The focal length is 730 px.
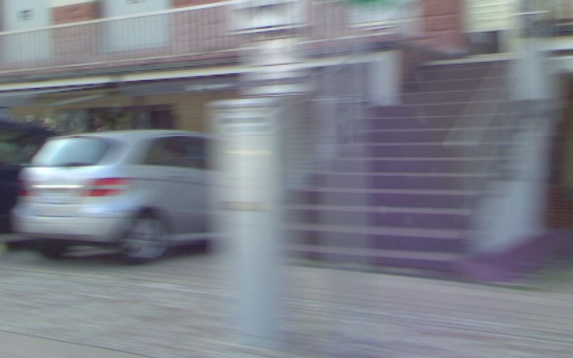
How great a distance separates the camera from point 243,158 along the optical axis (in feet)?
16.9

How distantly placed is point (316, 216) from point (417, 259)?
162 centimetres

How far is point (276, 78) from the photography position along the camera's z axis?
5319 mm

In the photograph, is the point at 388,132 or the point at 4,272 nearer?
the point at 4,272

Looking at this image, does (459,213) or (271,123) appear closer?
(459,213)

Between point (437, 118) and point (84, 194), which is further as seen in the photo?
point (437, 118)

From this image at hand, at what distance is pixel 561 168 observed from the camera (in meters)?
11.9

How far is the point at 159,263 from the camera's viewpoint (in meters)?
8.90

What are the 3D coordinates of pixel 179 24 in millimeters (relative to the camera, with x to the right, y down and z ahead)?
(-2357, -3289, 16324)

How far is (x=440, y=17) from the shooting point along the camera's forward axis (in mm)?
12750

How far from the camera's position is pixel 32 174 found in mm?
9132

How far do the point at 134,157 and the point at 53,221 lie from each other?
1121 millimetres

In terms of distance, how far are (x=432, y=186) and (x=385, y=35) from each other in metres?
3.28

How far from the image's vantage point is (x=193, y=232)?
9426mm

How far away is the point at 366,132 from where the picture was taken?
9.76m

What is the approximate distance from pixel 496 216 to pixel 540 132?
1.97m

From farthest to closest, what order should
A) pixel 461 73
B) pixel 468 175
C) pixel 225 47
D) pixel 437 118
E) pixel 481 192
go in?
pixel 225 47 → pixel 461 73 → pixel 437 118 → pixel 468 175 → pixel 481 192

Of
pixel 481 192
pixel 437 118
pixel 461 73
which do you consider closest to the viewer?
pixel 481 192

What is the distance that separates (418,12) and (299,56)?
8.34 m

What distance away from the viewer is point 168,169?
9101 millimetres

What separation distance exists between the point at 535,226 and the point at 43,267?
19.8ft

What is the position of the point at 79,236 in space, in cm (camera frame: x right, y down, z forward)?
(-233, 62, 859)

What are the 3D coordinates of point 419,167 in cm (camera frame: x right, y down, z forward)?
(163, -13, 879)
